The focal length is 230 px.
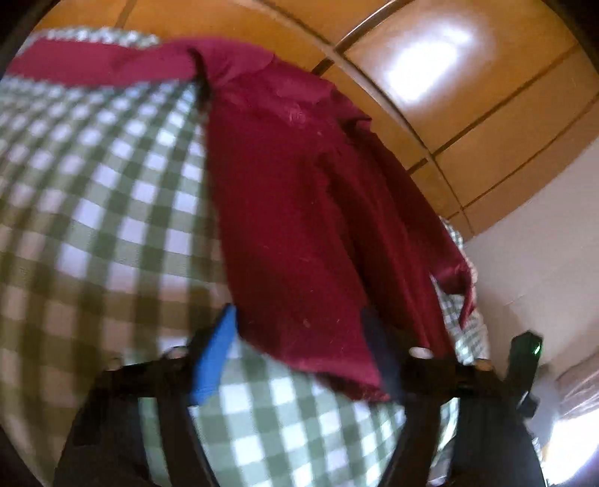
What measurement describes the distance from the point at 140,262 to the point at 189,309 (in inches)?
1.37

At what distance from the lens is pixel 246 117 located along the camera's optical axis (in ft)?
0.642

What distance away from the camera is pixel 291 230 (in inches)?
5.84

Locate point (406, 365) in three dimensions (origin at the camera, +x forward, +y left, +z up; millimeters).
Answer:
(69, -38, -42)

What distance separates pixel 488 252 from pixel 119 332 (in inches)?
53.59

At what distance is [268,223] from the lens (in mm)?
139

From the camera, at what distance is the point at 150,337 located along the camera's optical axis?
0.268ft

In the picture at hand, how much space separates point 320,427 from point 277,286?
92 mm

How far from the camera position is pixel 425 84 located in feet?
1.156

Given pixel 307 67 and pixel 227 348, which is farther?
pixel 307 67

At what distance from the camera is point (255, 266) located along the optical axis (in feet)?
0.387

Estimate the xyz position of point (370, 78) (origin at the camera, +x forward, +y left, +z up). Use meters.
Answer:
(0.354, -0.143, 0.346)

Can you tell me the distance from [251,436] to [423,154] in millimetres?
681

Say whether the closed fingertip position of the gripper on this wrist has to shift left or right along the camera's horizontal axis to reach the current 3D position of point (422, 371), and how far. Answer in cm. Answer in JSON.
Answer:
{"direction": "right", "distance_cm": 4.3}

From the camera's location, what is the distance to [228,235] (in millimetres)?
131

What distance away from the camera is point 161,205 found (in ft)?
0.384

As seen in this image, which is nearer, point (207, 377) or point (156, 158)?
point (207, 377)

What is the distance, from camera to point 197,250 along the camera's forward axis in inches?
4.75

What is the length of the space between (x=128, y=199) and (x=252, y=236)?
7.9cm

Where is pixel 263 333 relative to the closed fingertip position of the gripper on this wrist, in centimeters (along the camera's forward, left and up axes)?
(-2.0, 1.8, -0.8)

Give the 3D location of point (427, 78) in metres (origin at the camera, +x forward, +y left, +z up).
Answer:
(0.339, -0.278, 0.375)

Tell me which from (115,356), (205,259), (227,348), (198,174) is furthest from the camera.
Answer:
(198,174)

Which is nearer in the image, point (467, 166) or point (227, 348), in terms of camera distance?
point (227, 348)

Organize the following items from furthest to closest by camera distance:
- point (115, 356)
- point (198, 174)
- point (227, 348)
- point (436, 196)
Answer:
point (436, 196) → point (198, 174) → point (227, 348) → point (115, 356)

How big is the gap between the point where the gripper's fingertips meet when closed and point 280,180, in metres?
0.098

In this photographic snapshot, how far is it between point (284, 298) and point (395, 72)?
49.2cm

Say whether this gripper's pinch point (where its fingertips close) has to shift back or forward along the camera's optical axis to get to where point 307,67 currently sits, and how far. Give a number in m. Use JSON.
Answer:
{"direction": "forward", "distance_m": 0.199}
